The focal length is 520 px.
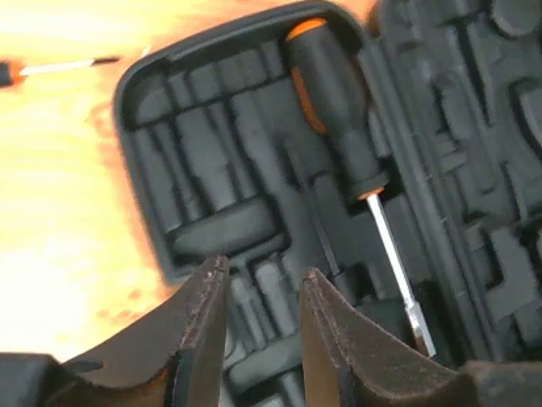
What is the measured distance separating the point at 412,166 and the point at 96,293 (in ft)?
0.599

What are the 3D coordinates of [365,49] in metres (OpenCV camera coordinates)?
(0.050, -0.082, 0.274)

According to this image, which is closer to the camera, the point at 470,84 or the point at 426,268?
the point at 426,268

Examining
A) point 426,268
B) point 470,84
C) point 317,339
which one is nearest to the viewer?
point 317,339

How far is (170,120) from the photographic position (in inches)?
10.00

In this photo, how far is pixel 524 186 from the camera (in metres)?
0.329

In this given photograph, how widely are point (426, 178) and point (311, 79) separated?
0.086 meters

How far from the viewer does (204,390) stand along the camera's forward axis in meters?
0.100

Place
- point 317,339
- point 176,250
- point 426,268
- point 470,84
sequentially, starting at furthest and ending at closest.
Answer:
point 470,84 > point 426,268 > point 176,250 > point 317,339

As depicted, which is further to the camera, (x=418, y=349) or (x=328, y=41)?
(x=418, y=349)

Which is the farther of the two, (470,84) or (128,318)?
(470,84)

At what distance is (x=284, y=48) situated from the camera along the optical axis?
276 millimetres

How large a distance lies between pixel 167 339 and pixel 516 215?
0.959ft

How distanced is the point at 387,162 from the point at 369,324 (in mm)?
198

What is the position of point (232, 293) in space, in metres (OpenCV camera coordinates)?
(-0.020, 0.046, 0.263)

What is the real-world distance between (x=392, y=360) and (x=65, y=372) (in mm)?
54

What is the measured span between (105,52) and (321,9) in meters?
0.115

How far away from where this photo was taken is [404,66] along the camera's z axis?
289 mm

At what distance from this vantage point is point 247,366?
27.2 cm

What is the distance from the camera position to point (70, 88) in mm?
263

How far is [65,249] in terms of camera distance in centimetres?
26.2

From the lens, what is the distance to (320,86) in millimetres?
266

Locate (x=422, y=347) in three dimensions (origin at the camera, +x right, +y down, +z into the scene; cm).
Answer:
(8.6, 8.1, 29.0)
